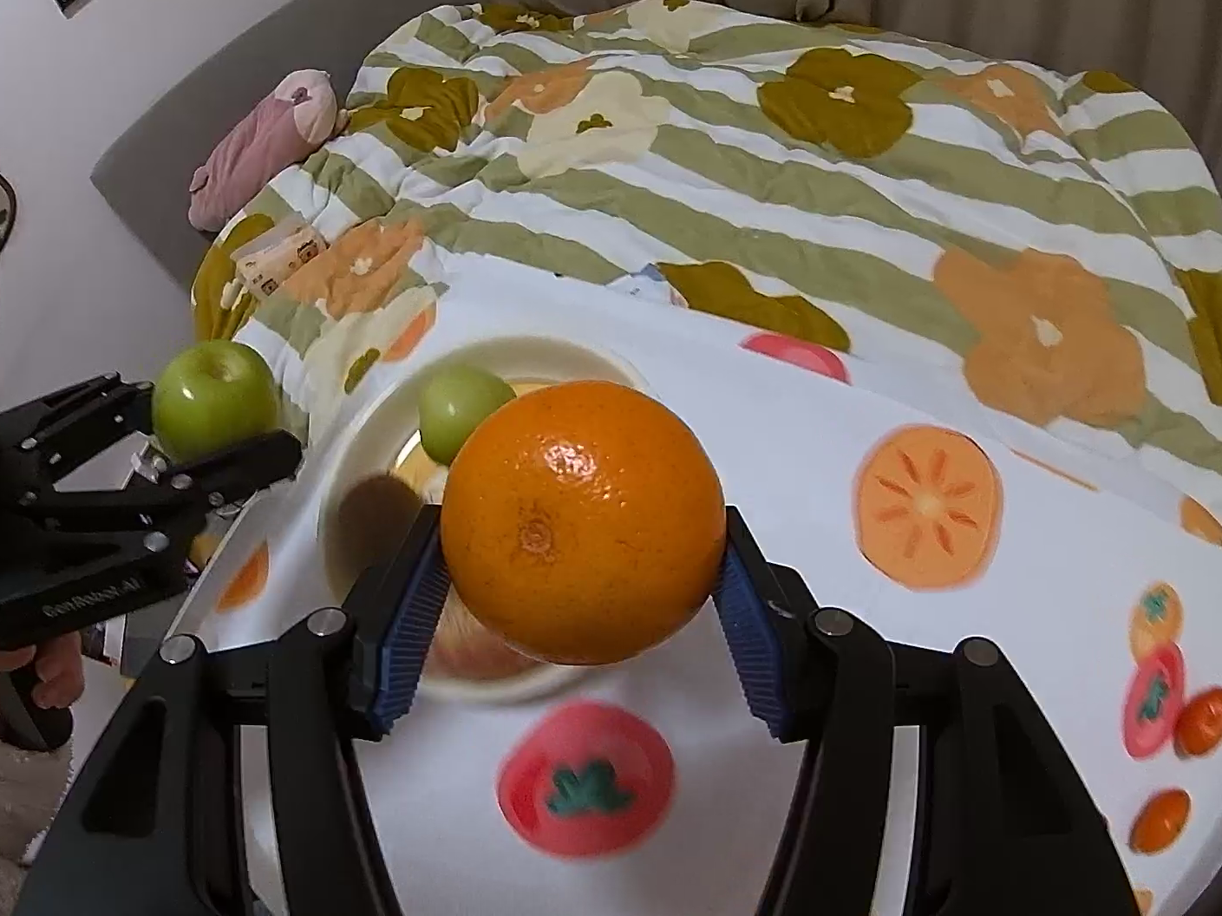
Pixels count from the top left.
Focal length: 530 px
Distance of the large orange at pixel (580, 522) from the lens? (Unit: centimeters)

~8.6 centimeters

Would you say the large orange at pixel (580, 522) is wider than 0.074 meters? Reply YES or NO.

NO

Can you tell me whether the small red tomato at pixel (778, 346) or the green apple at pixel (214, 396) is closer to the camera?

the green apple

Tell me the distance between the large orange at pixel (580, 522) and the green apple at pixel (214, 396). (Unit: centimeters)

~14.7 centimeters

